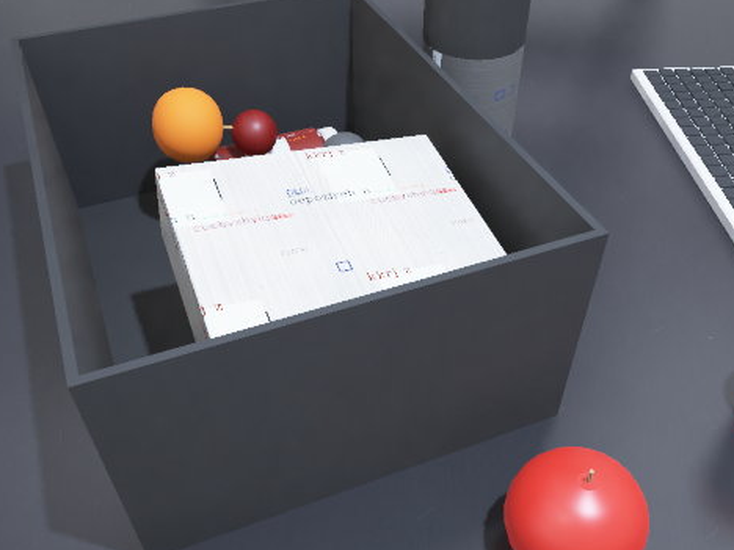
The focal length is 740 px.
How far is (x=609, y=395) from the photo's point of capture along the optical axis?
0.549m

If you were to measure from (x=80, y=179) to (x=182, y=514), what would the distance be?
0.395 meters

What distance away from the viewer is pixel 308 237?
472mm

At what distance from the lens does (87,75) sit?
0.656 m

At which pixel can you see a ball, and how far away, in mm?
(254, 132), 643 mm

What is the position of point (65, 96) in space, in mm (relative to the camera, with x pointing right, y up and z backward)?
(-262, 154, -659)

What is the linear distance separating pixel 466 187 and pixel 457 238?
95 mm

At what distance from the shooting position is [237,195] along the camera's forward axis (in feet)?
1.608

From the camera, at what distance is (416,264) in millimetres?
469

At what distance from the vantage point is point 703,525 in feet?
1.530

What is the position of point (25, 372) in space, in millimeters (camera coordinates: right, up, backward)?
(-265, -76, -573)

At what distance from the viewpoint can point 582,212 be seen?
1.439ft

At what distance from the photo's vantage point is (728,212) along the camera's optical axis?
697mm

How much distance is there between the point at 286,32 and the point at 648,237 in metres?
0.387

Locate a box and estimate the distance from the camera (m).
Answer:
(312, 229), 0.478 m
